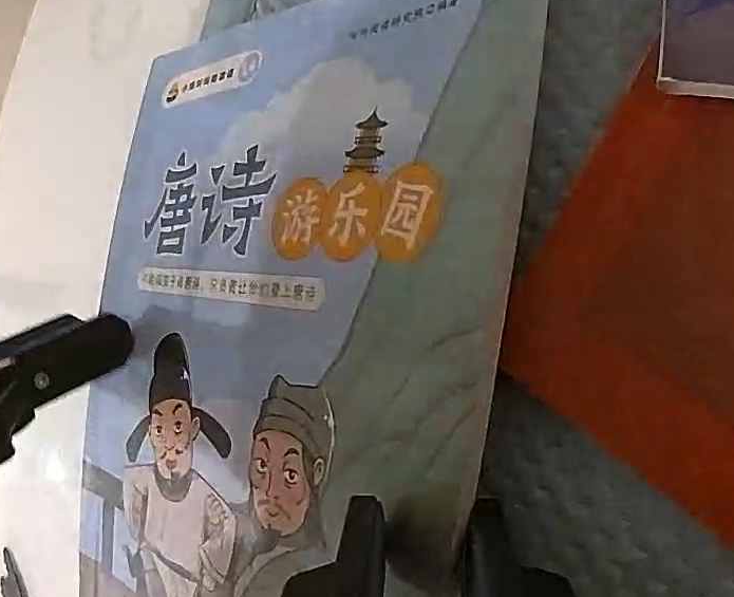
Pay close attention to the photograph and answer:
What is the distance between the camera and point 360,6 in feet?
0.533

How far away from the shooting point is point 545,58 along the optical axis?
125 mm

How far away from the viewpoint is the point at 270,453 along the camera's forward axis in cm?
15.9

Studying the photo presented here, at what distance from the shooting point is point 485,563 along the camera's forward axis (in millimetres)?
96

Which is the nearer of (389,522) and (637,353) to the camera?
(637,353)

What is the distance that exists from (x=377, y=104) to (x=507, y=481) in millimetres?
91

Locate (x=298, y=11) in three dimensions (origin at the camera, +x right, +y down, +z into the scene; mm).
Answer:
(-22, -86, 182)

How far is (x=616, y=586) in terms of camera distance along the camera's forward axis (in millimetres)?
99

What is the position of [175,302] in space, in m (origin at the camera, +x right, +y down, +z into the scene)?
(-0.060, 0.001, 0.197)

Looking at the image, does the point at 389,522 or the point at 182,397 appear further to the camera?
the point at 182,397

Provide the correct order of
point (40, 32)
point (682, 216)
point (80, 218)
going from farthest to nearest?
point (40, 32), point (80, 218), point (682, 216)

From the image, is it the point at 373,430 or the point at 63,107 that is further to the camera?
the point at 63,107

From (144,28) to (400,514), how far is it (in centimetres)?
26.8

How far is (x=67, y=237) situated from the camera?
0.307m

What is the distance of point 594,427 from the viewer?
10.6 cm

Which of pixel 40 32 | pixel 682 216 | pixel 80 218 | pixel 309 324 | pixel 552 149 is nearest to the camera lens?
pixel 682 216

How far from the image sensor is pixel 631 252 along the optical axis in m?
0.105

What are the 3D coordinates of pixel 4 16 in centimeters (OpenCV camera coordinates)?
(-79.7, -62.7, 116.6)

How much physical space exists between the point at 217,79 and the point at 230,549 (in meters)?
0.146

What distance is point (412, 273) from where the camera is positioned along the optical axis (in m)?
0.137

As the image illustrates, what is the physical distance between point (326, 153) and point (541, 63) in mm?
61

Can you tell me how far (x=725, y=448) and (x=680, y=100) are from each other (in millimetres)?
61
